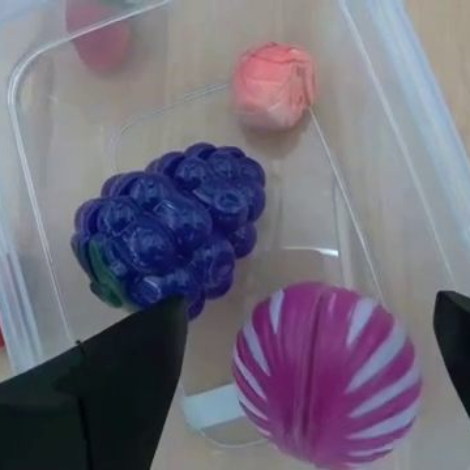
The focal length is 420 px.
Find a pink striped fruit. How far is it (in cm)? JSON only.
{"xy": [327, 379], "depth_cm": 10.8}
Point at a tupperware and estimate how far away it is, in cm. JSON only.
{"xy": [376, 226], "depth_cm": 15.5}
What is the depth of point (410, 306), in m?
0.152
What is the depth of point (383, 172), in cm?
15.8
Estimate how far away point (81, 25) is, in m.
0.169
